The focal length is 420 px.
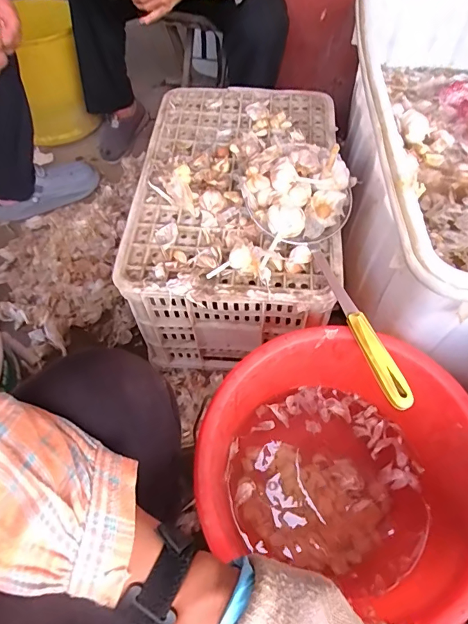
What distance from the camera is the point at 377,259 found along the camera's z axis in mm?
634

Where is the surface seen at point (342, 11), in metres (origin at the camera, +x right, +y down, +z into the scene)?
(0.239, -0.662, 0.917)

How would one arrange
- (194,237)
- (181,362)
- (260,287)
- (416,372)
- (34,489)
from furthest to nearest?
(181,362)
(194,237)
(260,287)
(416,372)
(34,489)

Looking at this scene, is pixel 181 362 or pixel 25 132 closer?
pixel 181 362

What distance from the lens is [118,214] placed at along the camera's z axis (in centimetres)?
95.6

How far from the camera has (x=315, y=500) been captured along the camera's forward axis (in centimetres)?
66.2

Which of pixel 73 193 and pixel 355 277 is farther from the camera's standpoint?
pixel 73 193

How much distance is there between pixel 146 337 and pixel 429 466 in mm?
508

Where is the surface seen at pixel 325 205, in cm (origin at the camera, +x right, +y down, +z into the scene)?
(13.7, -15.9, 62.3)

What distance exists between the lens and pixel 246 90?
2.795 feet

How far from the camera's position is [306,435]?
744 mm

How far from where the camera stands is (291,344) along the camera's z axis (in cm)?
55.1

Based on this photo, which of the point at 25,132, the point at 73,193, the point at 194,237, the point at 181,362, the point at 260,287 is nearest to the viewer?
the point at 260,287

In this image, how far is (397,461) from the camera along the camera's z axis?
24.58 inches

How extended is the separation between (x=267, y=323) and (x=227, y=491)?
26.6 cm

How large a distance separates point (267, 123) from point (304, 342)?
47.0cm

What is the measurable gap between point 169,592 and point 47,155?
1223 millimetres

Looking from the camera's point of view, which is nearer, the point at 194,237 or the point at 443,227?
the point at 443,227

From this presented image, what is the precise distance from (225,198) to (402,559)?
22.96 inches

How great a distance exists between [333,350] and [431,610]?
30.6cm

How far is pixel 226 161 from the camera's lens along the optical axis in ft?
2.450

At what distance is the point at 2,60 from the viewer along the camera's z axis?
23.65 inches

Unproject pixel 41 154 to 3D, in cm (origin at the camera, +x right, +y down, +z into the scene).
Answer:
(-54.8, -44.9, 118.4)
